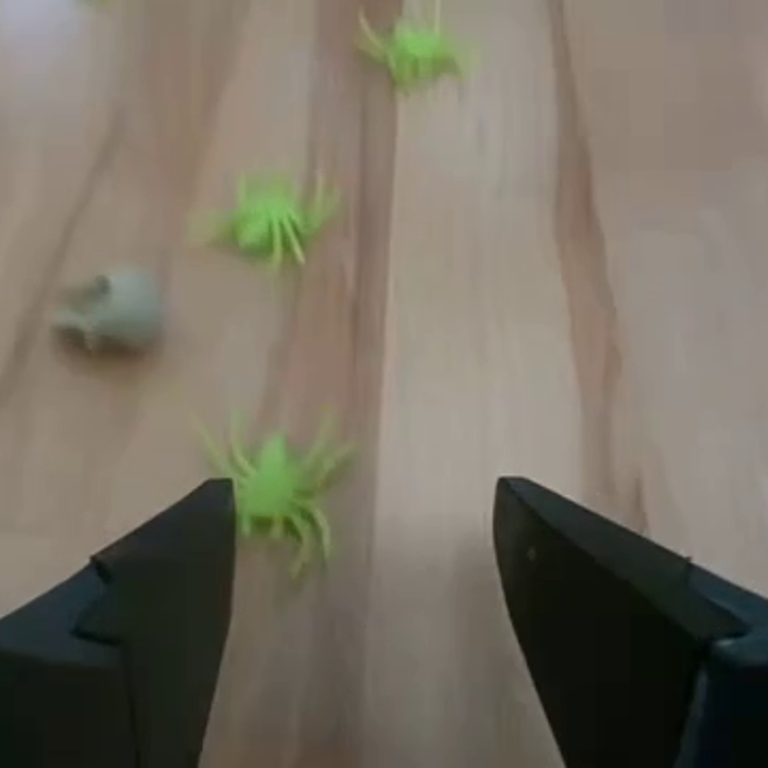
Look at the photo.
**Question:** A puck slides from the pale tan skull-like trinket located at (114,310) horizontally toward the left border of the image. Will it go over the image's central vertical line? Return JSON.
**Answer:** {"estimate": "no"}

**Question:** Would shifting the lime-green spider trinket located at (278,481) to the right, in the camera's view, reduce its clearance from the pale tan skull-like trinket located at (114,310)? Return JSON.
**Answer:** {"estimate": "no"}

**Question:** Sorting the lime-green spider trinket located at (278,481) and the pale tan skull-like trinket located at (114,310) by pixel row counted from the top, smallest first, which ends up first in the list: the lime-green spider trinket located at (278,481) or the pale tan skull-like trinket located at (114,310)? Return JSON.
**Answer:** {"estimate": "the pale tan skull-like trinket"}

